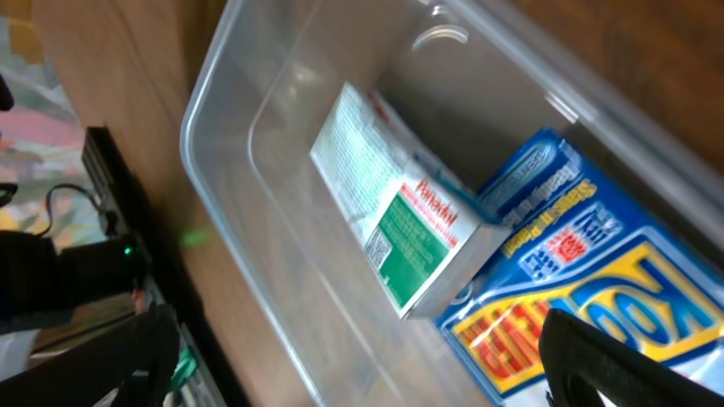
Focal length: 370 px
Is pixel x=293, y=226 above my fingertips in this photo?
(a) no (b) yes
b

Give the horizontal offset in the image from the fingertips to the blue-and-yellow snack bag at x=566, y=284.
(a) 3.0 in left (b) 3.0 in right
b

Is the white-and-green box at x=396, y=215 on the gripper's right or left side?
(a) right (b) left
a

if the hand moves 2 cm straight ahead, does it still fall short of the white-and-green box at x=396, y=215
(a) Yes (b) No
a

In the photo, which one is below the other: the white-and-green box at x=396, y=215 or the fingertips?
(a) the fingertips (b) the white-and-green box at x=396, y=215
a

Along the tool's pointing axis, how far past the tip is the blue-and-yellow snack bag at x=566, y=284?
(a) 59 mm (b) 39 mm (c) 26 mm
b

